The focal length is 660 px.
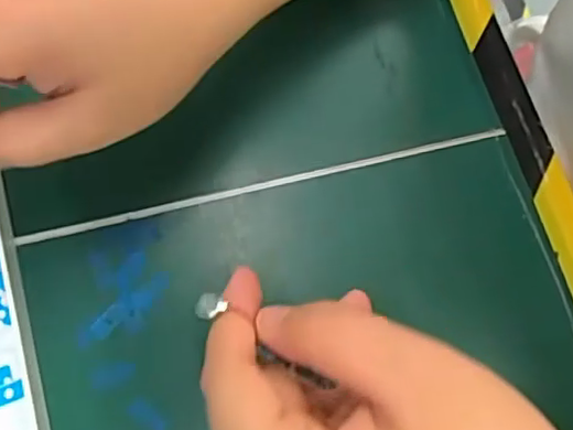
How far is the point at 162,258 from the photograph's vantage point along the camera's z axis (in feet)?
0.93

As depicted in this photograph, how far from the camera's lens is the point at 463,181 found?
0.988ft

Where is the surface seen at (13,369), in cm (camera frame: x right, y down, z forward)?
(-10.8, 5.9, 26.6)

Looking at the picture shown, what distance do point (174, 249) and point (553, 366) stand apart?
6.40 inches

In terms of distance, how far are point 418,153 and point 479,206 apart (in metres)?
0.04

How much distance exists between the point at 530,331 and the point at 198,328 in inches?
5.43

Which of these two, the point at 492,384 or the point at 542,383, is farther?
the point at 542,383

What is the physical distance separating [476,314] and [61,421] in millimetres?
173

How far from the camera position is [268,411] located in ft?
0.61

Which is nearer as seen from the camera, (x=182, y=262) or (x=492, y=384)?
(x=492, y=384)

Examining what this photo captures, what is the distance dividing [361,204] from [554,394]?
0.11 metres

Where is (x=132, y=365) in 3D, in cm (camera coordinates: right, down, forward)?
(-6.2, 5.8, 27.2)

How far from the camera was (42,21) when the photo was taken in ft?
0.60

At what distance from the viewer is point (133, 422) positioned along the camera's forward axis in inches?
10.50

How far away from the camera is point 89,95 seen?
199mm

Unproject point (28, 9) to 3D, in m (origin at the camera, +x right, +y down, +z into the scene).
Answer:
(-0.075, -0.060, 0.180)

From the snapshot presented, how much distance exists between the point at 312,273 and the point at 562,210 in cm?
11.3

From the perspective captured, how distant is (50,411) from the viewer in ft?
0.85

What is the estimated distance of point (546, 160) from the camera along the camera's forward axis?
0.30 meters

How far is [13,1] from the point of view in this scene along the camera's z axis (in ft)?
0.58
